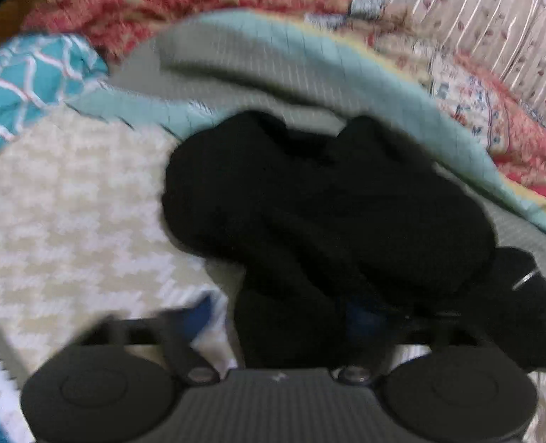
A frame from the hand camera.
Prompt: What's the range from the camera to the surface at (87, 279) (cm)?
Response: 16.6 cm

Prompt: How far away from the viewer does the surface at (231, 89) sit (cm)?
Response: 39.1 cm

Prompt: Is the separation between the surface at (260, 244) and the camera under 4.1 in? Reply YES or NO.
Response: NO

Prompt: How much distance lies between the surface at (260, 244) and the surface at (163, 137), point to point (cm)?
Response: 21.8 cm

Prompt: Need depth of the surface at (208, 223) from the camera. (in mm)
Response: 171 mm

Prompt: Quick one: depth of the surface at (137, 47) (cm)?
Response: 39.1 cm

